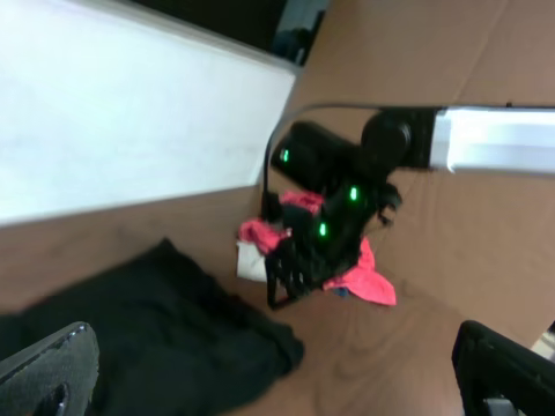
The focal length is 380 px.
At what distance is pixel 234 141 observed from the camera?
1.001 metres

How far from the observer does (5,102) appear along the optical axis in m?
0.517

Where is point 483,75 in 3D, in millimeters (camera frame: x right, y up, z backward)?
(434, 279, -795)

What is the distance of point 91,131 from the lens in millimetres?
647

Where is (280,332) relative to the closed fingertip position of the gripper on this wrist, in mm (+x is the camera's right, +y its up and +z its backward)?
(7, -158, -485)

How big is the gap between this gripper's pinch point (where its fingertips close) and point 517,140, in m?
0.324

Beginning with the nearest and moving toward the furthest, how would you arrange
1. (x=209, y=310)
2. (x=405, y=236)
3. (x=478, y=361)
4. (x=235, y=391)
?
(x=478, y=361) < (x=235, y=391) < (x=209, y=310) < (x=405, y=236)

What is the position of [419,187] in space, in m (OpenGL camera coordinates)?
(0.348, 0.050, -0.931)

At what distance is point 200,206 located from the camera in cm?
92.6

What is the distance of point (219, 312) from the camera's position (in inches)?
23.26

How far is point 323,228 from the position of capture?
405 mm

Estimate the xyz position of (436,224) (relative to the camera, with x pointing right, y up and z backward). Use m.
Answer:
(0.386, -0.041, -0.919)

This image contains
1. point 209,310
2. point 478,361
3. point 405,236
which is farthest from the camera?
point 405,236

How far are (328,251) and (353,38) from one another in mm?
740

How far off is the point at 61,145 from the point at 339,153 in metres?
0.483

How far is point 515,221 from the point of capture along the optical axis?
828 millimetres

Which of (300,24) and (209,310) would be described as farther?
(300,24)

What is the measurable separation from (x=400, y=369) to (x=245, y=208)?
1.806 feet

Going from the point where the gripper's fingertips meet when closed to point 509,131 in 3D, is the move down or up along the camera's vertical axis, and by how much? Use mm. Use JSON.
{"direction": "up", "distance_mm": 100}

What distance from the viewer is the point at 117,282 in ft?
1.823

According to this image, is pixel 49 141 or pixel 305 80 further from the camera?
pixel 305 80

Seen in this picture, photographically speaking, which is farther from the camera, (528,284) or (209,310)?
(528,284)

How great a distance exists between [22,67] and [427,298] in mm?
938

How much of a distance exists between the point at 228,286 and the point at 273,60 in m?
0.604

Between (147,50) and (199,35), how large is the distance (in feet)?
0.429

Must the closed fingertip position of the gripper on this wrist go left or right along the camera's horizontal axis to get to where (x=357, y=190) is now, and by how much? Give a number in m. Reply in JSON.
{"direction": "right", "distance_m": 0.084}

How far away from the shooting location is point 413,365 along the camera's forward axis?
67.4 cm
